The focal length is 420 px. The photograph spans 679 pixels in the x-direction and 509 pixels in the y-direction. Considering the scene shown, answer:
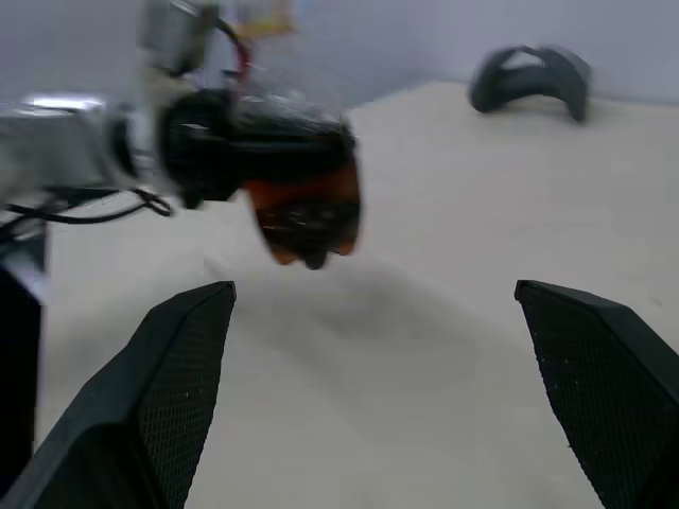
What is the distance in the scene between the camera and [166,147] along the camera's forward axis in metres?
0.23

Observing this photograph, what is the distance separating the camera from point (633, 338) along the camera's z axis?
2.66 inches

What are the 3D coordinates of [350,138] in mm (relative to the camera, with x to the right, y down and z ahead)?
(6, -59, 211)

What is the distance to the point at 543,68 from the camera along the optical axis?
0.53 m

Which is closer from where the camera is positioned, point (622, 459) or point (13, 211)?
point (622, 459)

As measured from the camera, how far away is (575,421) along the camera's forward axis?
0.08 m

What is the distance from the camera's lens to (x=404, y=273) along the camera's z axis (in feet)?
1.08

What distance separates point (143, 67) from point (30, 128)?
80mm

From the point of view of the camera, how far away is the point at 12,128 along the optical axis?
0.799ft

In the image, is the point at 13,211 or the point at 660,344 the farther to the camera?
the point at 13,211

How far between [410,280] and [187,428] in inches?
10.38

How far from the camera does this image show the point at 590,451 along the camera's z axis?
0.245 ft

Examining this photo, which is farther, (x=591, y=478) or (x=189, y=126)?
(x=189, y=126)

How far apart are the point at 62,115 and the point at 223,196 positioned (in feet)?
0.36

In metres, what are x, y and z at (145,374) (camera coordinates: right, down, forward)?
(-0.029, 0.018, 0.061)

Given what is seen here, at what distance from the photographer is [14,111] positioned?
24.4 centimetres

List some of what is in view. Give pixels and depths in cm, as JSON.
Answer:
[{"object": "dark reddish-brown drink", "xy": [309, 222], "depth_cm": 23.6}]

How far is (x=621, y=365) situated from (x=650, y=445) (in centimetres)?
1.2
